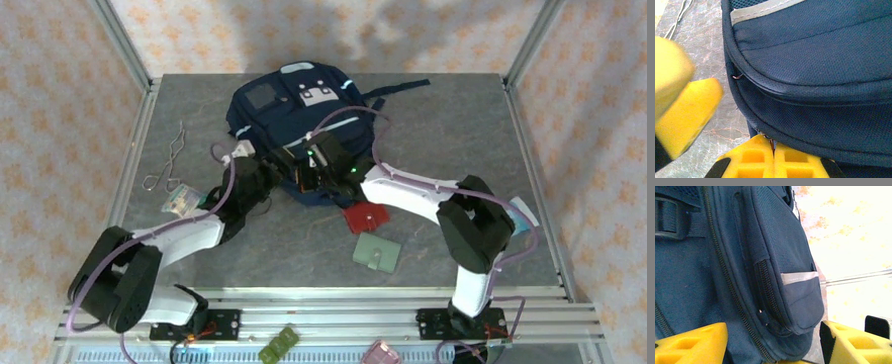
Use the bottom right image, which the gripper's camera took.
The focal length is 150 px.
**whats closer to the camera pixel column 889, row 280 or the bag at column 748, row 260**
bag at column 748, row 260

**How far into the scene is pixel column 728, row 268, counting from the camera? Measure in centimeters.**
10.1

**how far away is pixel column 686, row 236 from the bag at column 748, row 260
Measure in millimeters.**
63

